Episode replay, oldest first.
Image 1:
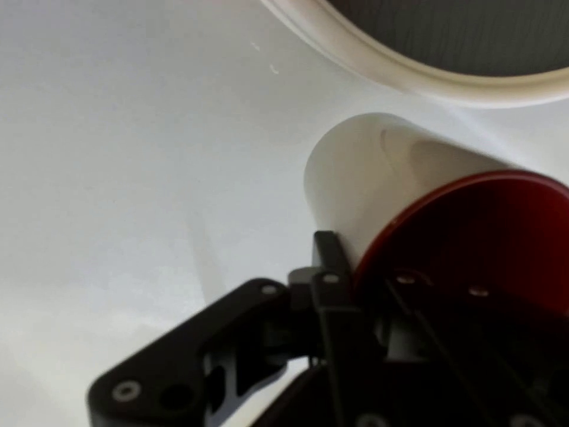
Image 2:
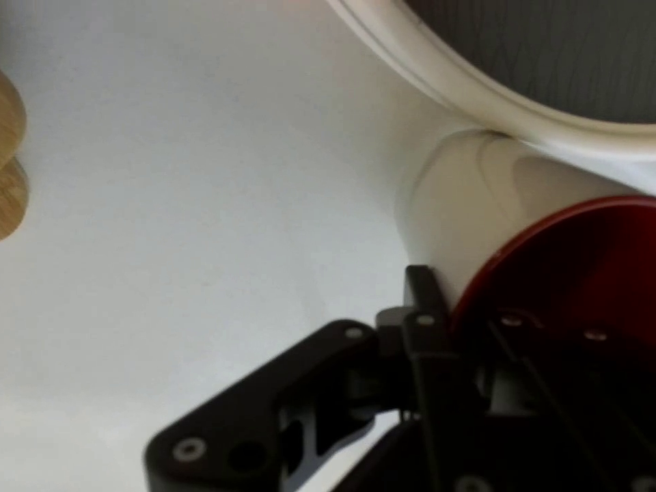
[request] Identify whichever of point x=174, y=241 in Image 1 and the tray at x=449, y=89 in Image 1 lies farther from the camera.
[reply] Point x=174, y=241 in Image 1.
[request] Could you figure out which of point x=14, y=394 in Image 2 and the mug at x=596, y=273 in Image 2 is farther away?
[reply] Point x=14, y=394 in Image 2.
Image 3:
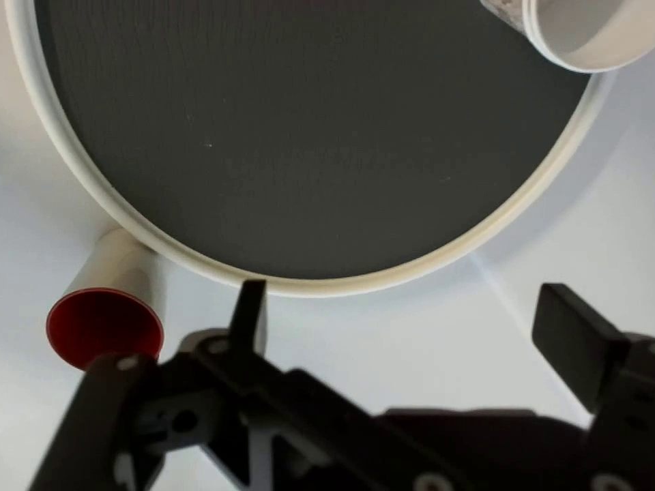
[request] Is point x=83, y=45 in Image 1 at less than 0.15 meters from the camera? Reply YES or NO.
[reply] NO.
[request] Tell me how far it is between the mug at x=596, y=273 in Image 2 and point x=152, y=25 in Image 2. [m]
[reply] 0.185 meters.
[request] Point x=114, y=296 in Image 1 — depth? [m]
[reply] 0.292 meters.
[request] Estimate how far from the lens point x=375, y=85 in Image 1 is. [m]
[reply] 0.255 meters.
